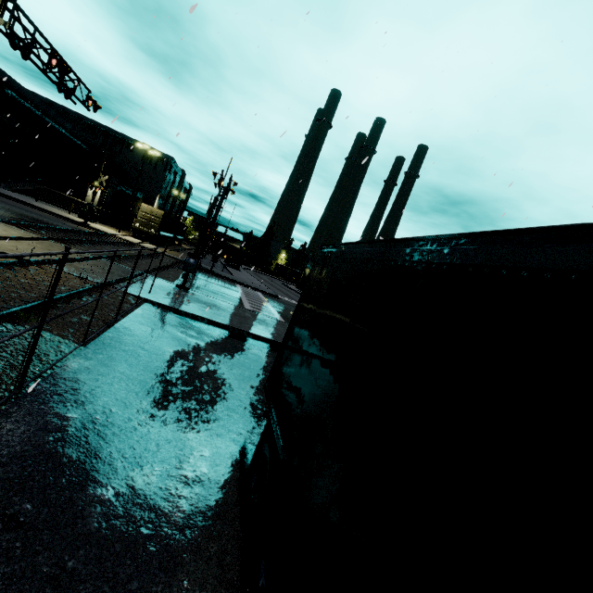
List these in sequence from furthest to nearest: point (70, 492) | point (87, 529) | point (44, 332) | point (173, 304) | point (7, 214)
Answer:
1. point (7, 214)
2. point (173, 304)
3. point (44, 332)
4. point (70, 492)
5. point (87, 529)

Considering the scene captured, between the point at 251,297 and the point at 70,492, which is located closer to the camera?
the point at 70,492

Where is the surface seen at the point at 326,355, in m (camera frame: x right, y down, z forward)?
(0.35, 0.69, 3.48)

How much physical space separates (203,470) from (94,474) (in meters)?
1.51

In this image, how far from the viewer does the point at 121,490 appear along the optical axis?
12.1ft

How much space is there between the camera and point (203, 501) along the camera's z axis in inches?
159

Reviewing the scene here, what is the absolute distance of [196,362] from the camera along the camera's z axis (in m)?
8.23

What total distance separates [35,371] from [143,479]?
2.54m

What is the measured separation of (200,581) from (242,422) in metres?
3.23

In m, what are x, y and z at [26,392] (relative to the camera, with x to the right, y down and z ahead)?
(-3.89, 1.38, 4.27)

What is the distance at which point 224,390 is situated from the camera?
292 inches

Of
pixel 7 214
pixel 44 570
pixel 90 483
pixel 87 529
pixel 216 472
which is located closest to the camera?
pixel 44 570

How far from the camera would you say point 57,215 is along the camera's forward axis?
27297 millimetres

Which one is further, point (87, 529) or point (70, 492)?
point (70, 492)

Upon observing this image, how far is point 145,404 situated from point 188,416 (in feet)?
2.75

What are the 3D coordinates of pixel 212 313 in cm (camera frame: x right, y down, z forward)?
(-365, 75, 1289)

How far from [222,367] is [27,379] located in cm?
481

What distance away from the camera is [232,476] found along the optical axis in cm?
469

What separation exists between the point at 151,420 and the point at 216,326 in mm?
6809

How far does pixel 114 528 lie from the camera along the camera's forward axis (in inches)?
128

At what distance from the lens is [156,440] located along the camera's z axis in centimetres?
481

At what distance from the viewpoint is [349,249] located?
3961mm

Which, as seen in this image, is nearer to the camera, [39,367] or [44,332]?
[39,367]
